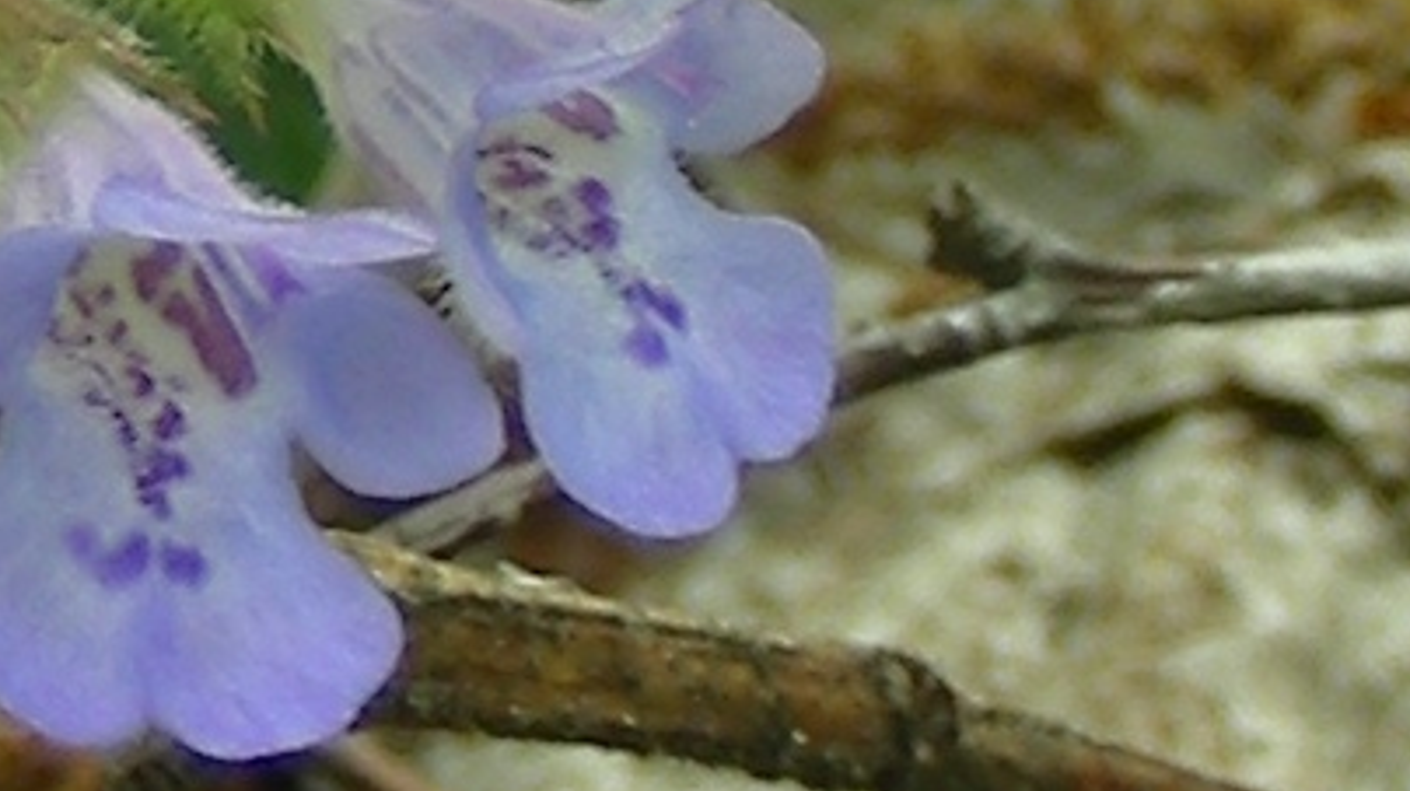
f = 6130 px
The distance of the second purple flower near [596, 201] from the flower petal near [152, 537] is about 1.4cm.
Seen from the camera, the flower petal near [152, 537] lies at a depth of 12.5cm.
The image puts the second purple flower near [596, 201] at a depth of 13.2cm.
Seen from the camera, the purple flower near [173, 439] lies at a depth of 12.7cm.
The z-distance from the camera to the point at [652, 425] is 12.8cm.
